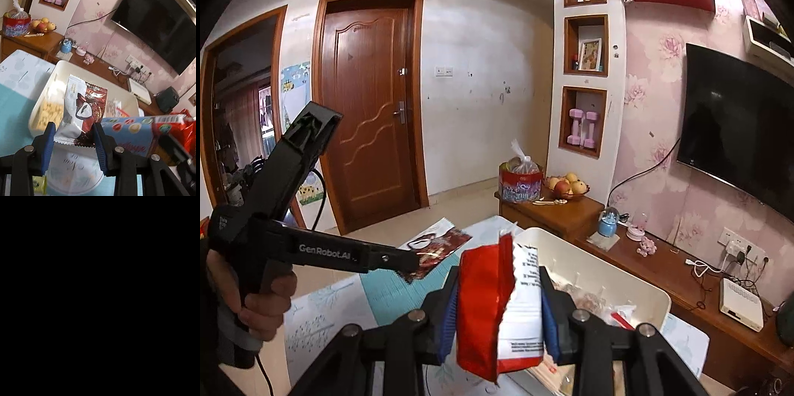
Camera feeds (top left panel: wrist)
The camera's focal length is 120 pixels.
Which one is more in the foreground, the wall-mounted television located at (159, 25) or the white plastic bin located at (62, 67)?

Closer: the white plastic bin

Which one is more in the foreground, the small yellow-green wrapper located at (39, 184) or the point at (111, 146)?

Closer: the point at (111, 146)

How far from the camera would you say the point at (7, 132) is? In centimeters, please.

Depth: 23.2 centimeters.

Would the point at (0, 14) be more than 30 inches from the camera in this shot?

Yes.

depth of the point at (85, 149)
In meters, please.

It's about 0.264 meters away.

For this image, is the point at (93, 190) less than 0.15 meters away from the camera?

No.

